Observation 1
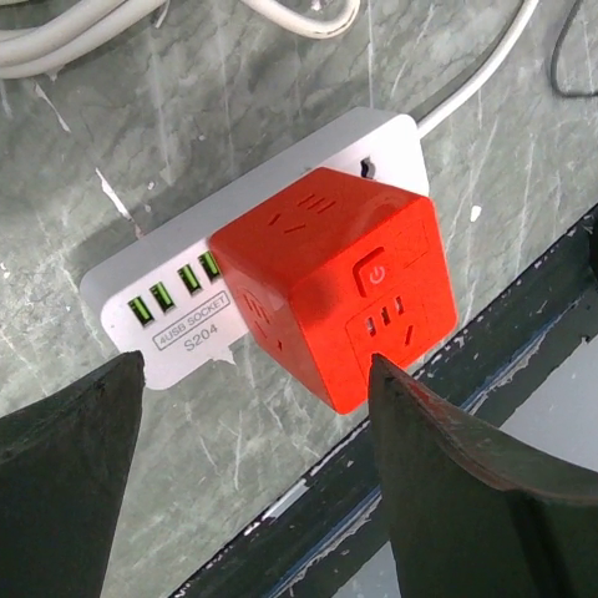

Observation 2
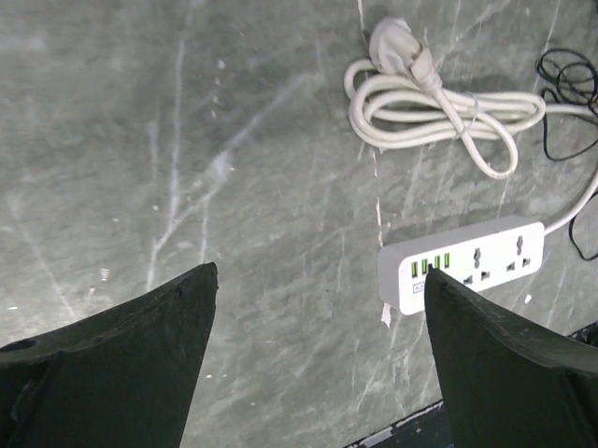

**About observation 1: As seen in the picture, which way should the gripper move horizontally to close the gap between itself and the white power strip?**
left

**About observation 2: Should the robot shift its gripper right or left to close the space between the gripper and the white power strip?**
right

